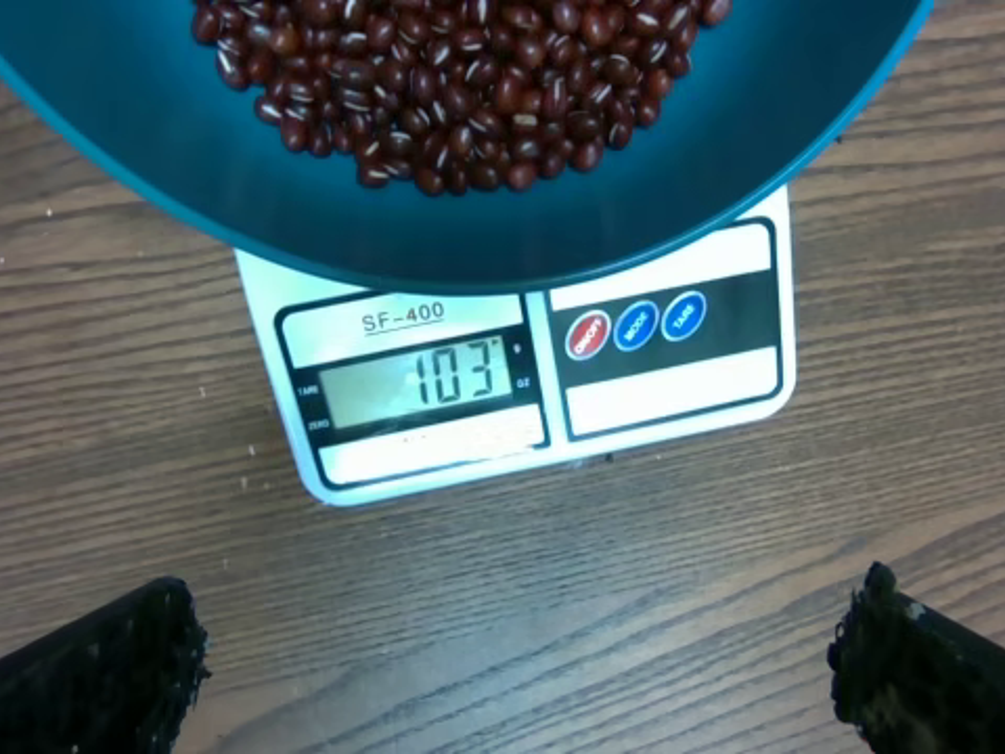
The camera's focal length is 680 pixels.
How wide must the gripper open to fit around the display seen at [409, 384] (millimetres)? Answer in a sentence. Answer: The display seen at [409, 384] has a width of 17 mm.
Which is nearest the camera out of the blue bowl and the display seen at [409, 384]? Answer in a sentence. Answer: In this photo, of the blue bowl and the display seen at [409, 384], the one closer to the camera is the blue bowl.
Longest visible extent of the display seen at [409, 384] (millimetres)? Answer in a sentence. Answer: From one end to the other, the display seen at [409, 384] is roughly 52 mm.
